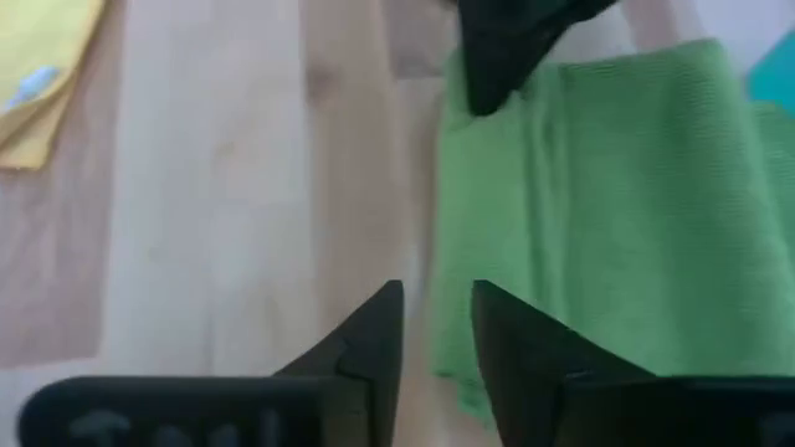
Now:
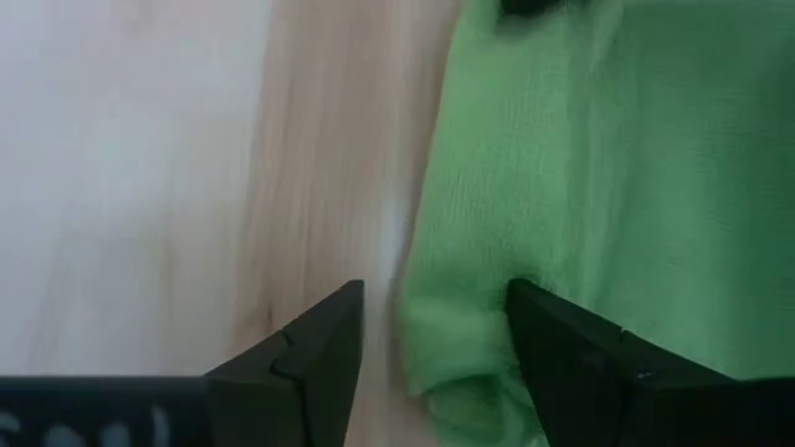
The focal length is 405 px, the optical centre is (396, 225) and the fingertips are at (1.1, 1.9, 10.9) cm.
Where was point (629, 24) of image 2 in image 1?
[557, 108]
